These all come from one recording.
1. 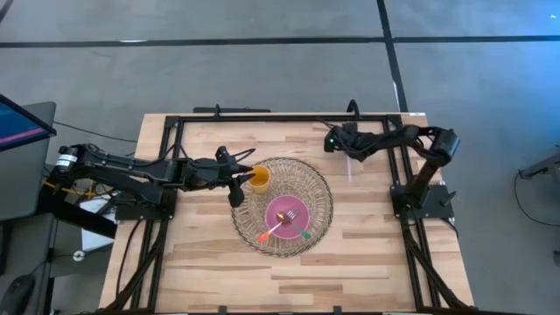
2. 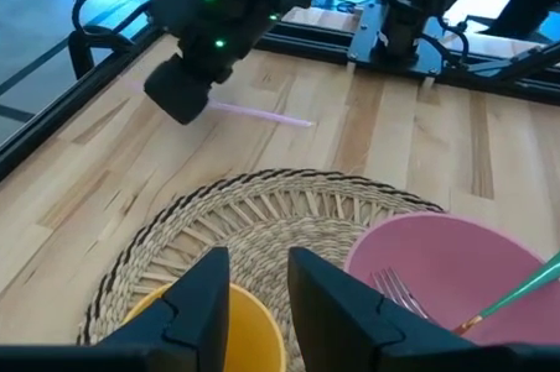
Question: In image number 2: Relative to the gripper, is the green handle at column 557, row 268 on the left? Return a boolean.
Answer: False

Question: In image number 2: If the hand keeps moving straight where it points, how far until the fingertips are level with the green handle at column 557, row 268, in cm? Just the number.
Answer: 13

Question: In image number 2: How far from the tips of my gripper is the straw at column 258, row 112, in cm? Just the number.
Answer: 43

